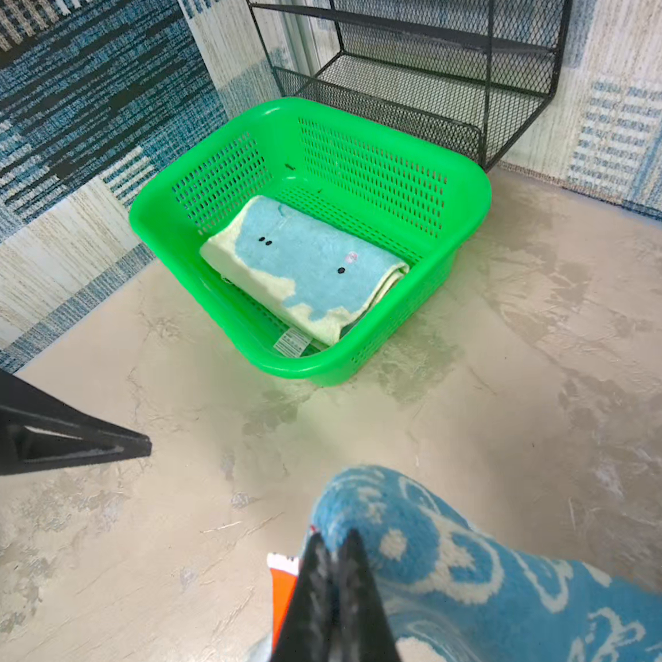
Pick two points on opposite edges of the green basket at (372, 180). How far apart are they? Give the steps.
Actual span ≈ 26.3 cm
Edge pixels: (212, 317), (395, 130)
Span in pixels = √((395 - 212)² + (317 - 130)²) = 262 px
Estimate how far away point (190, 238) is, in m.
0.518
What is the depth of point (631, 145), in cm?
39.1
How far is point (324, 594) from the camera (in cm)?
7.4
